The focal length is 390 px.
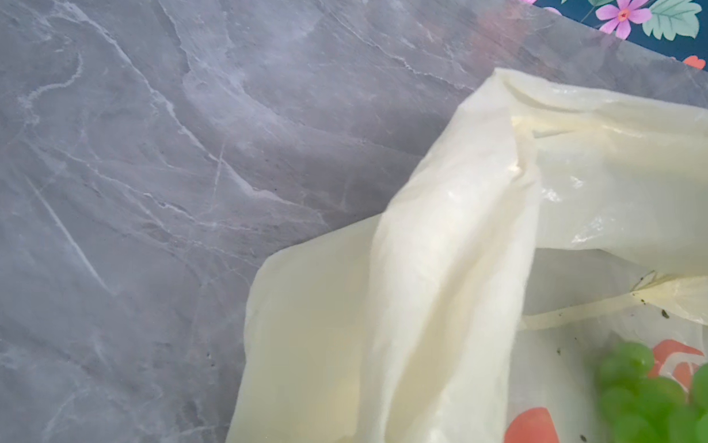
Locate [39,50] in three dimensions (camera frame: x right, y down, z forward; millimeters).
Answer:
(-167, -85, 237)

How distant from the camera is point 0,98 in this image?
0.218m

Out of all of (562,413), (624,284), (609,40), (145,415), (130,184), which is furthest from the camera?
(609,40)

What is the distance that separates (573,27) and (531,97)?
0.349m

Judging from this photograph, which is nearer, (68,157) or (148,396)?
(148,396)

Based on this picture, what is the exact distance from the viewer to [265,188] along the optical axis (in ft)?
0.726

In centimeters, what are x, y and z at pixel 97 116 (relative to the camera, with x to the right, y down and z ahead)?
(-13.1, -5.0, 22.3)

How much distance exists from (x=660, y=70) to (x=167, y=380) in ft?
1.767

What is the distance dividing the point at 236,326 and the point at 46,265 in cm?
8.1

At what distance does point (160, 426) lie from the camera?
158 mm

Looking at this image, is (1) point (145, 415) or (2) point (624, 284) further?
(2) point (624, 284)

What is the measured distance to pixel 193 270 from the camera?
0.191 meters

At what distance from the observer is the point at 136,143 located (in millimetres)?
219

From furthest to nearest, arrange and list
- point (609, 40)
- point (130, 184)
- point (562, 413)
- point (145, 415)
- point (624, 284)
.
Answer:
point (609, 40), point (624, 284), point (130, 184), point (562, 413), point (145, 415)

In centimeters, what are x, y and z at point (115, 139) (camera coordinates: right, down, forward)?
(-12.1, -3.8, 21.8)

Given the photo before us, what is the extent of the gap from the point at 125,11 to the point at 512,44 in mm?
300

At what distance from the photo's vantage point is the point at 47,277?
7.03 inches

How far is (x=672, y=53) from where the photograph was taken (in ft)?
1.470

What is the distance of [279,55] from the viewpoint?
0.903ft

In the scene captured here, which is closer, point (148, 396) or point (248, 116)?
point (148, 396)

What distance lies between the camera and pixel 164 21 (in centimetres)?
26.7

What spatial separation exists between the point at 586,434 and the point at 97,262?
0.245 m

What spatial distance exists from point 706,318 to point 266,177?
0.949 feet
